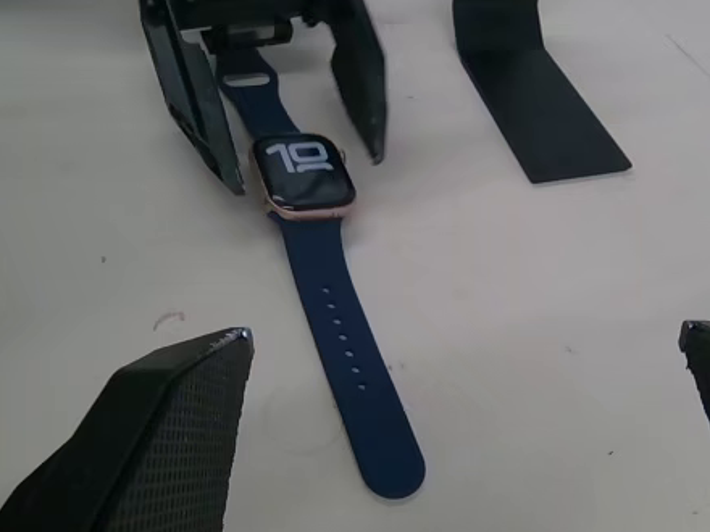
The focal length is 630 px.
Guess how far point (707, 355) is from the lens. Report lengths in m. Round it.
about 0.09 meters
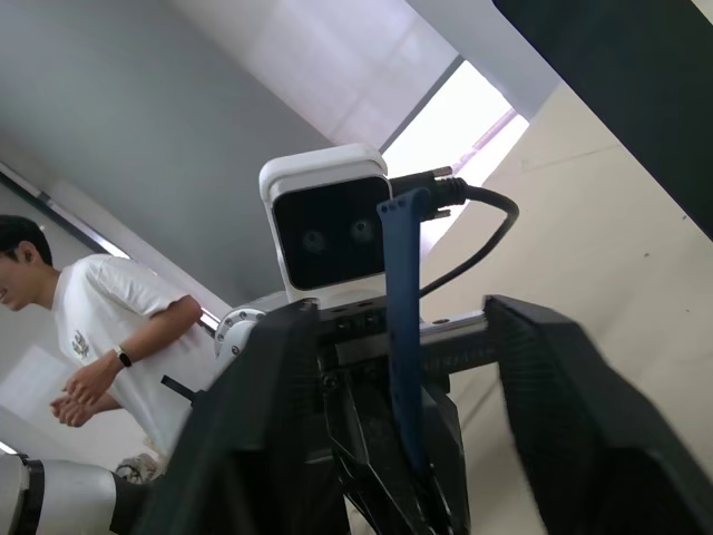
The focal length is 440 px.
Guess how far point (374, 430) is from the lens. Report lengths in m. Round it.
about 0.12 meters
